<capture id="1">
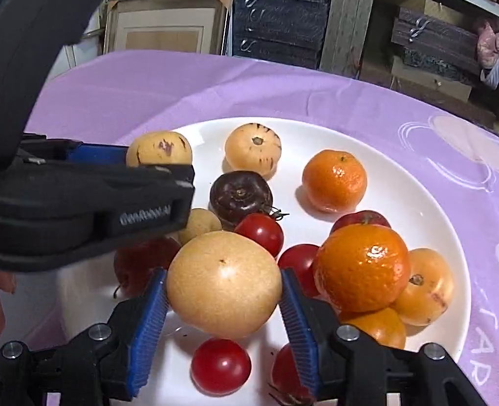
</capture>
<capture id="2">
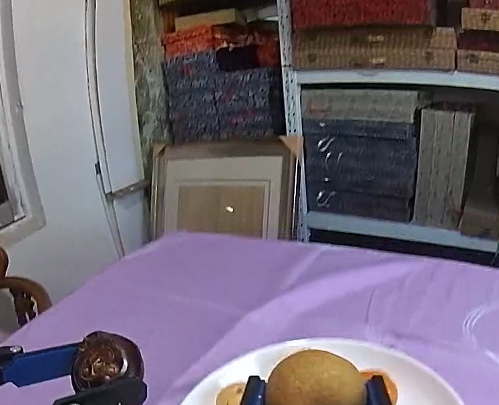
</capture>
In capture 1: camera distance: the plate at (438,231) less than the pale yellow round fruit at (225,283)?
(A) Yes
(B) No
B
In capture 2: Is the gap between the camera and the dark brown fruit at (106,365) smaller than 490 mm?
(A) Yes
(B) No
A
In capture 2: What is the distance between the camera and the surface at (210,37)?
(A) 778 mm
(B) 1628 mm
B
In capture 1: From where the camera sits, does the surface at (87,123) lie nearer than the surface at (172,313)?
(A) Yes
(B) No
B
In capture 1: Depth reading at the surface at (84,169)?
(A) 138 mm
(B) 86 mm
B
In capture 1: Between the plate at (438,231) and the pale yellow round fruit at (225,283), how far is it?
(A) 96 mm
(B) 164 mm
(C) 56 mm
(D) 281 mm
B
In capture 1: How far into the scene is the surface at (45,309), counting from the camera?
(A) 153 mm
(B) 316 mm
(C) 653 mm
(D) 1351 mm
A
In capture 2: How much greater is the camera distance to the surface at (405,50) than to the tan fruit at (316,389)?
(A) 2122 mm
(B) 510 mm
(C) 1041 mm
C
